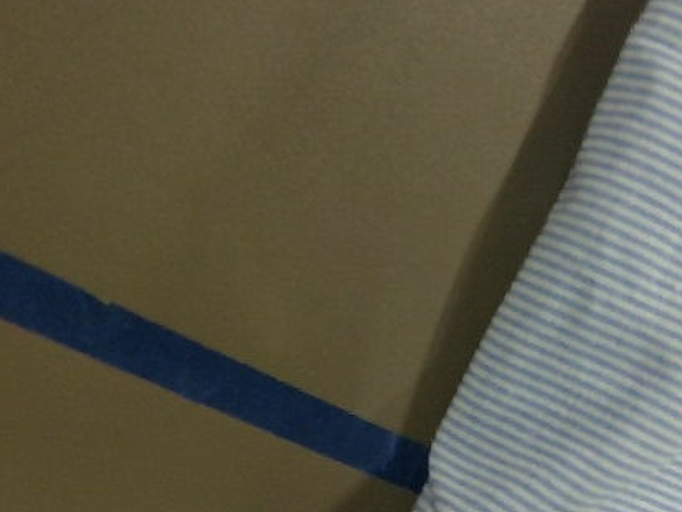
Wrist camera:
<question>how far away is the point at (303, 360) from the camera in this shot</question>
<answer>The point at (303, 360) sits about 15.3 centimetres away.</answer>
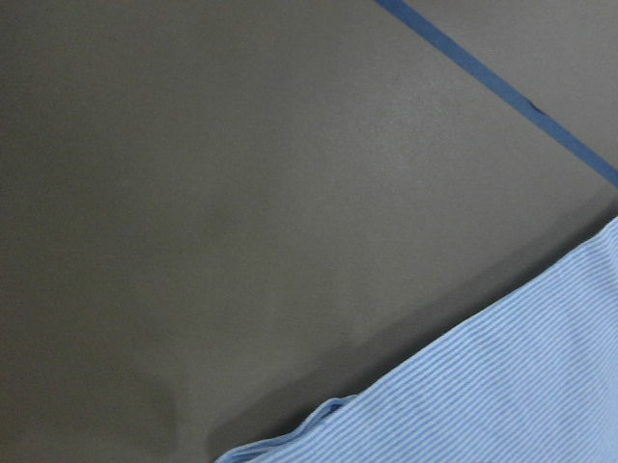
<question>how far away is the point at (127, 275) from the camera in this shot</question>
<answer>The point at (127, 275) sits about 16.2 centimetres away.</answer>
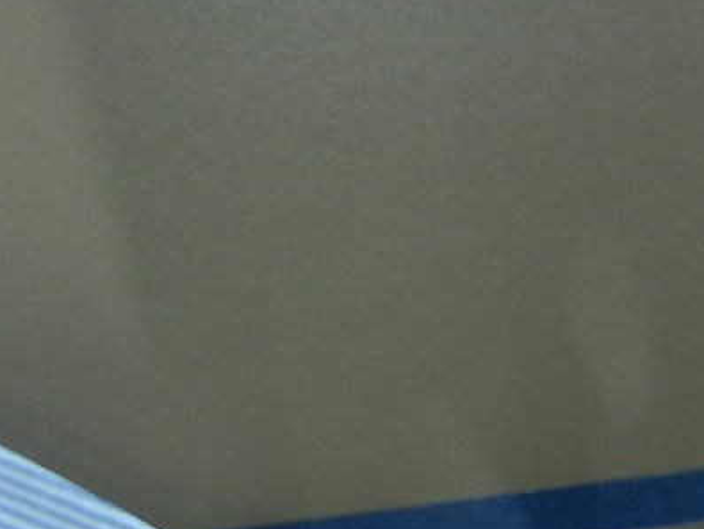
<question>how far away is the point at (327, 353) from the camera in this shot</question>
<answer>The point at (327, 353) sits about 14.9 centimetres away.</answer>
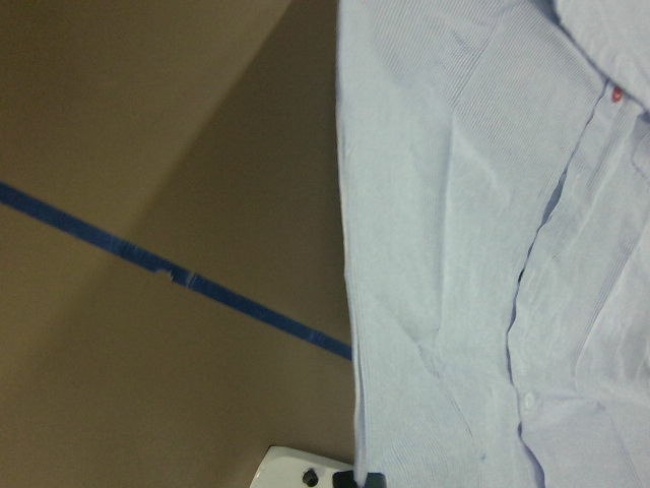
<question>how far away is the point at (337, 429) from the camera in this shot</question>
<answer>The point at (337, 429) sits about 35.2 centimetres away.</answer>
